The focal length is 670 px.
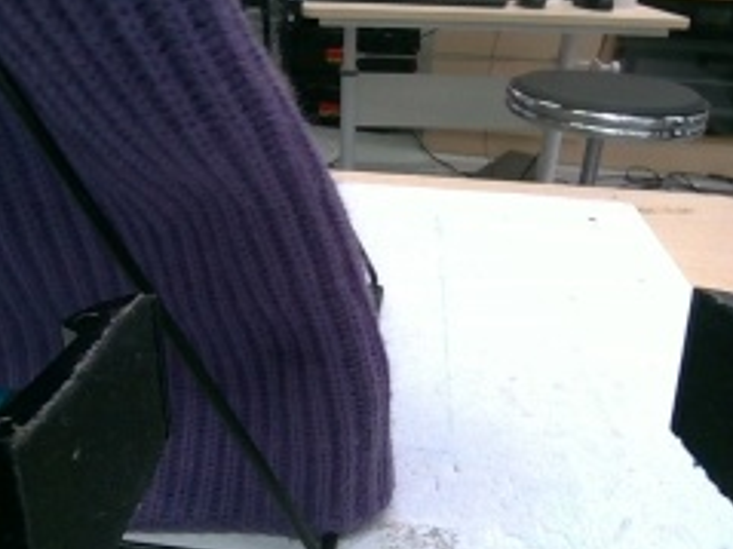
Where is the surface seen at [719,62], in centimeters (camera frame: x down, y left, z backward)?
(-73.8, -123.2, -237.6)

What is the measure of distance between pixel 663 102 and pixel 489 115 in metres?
0.893

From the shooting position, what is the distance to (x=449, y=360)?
27.0cm

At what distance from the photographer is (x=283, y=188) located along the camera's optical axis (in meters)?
0.135

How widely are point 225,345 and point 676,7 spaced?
256.6 centimetres

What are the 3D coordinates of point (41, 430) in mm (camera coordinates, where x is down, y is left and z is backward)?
(16, 32, -65)

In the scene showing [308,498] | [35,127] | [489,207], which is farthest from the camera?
[489,207]

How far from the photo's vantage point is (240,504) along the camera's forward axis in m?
0.184

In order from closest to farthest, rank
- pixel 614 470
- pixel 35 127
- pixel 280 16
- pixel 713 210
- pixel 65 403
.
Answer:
pixel 65 403
pixel 35 127
pixel 614 470
pixel 713 210
pixel 280 16

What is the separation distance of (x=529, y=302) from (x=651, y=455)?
0.105 metres

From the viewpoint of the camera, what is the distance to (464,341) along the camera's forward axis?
283 mm

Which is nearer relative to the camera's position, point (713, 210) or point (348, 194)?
point (348, 194)

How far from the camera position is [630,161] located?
2.547m

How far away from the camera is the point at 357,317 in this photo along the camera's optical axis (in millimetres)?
158

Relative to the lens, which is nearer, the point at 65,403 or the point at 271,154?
the point at 65,403

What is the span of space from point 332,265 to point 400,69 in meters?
2.667

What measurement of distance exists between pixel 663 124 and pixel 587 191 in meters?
0.591

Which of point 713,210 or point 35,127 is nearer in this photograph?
point 35,127

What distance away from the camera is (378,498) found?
0.189 meters

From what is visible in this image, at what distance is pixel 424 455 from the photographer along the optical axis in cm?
21.9

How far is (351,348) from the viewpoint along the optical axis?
0.528 feet

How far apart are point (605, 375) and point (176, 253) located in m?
0.184

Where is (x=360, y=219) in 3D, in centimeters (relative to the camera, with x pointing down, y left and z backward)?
(-3.2, 0.4, -39.5)
